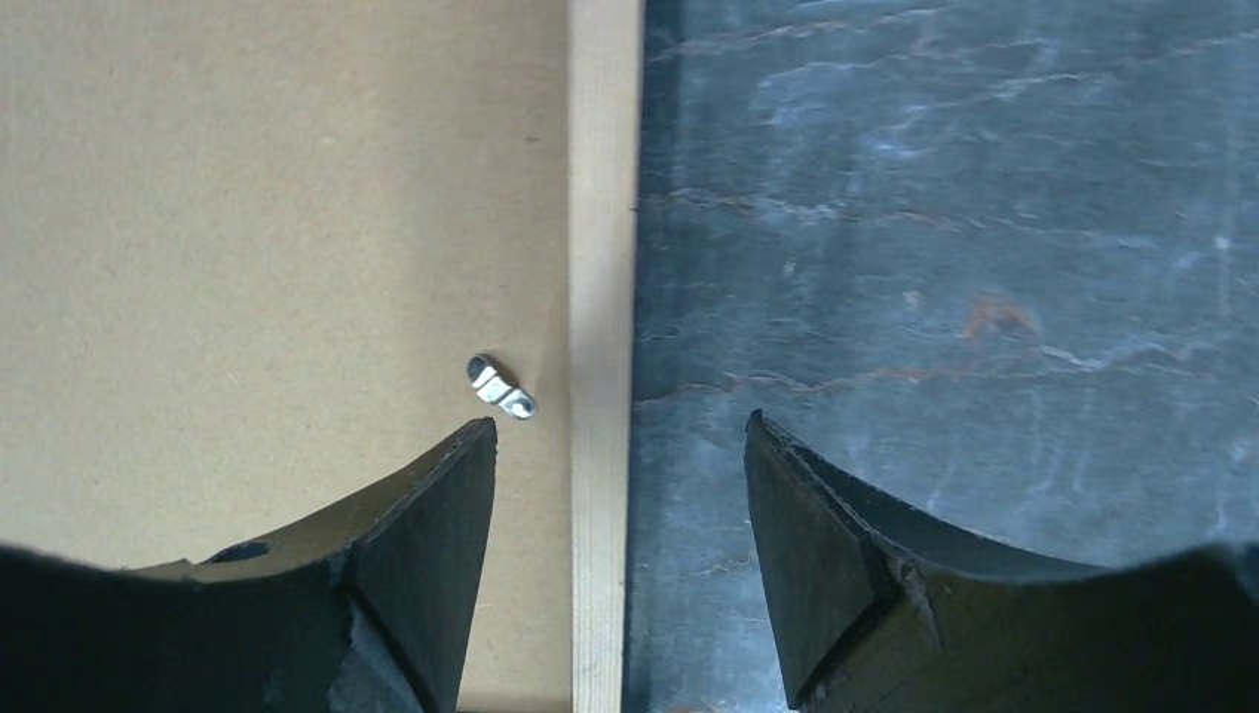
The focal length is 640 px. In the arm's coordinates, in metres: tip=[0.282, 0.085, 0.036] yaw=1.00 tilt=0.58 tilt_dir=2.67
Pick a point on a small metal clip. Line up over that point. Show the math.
Small metal clip: at (505, 394)
Where the gripper would land: (626, 394)
Error right in the picture: about -0.034 m
Error up in the picture: about -0.002 m
Picture right, in the arm's axes = (cos(yaw), sin(yaw)) = (cos(1.00), sin(1.00)) = (0.540, 0.841)
Picture up, in the arm's axes = (-sin(yaw), cos(yaw)) = (-0.841, 0.540)
Move = error right * picture right + error up * picture up = -0.034 * (0.540, 0.841) + (-0.002) * (-0.841, 0.540) = (-0.017, -0.030) m
Goal = tip + move = (0.282, 0.085) + (-0.017, -0.030) = (0.265, 0.055) m
Distance to move = sqrt((-0.017)^2 + (-0.030)^2) = 0.034 m
Lined up before the move (within 0.02 m)? 0.034 >= 0.02, so no
